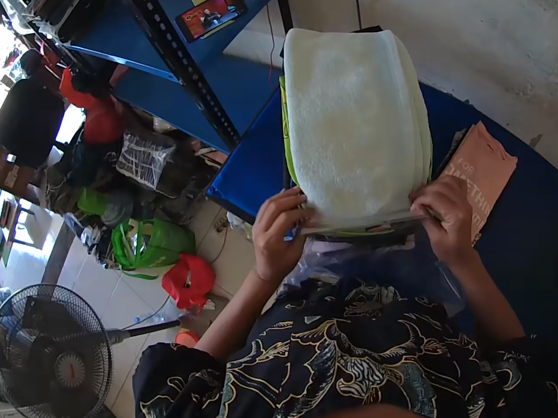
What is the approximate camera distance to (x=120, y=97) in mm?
1216

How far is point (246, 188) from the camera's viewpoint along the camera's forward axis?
0.687 meters

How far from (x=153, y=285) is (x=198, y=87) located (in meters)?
1.296

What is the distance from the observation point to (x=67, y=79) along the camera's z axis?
41.29 inches

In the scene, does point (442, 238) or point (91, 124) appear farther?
point (91, 124)

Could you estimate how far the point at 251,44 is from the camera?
918 millimetres

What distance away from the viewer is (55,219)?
1.887m

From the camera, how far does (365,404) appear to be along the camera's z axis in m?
0.161

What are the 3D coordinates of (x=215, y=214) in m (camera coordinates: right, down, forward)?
(-0.349, 0.035, 1.448)

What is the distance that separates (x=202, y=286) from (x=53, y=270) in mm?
1383

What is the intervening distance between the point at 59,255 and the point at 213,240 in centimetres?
140.9

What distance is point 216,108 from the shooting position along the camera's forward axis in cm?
61.5

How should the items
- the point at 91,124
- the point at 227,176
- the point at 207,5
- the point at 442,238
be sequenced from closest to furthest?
the point at 442,238 → the point at 207,5 → the point at 227,176 → the point at 91,124

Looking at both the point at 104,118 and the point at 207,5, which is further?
the point at 104,118

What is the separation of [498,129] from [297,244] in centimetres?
88.0

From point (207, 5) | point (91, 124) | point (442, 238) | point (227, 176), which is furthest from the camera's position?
point (91, 124)

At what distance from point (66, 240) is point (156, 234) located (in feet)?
4.016

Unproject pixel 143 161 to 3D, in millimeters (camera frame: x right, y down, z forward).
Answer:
(-643, -209, 1137)

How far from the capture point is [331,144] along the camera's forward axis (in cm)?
31.2

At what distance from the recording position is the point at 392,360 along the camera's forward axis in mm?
206

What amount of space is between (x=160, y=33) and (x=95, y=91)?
1166 millimetres

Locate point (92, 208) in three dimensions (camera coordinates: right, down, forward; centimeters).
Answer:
(-98.7, 2.8, 117.3)

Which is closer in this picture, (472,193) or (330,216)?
(330,216)
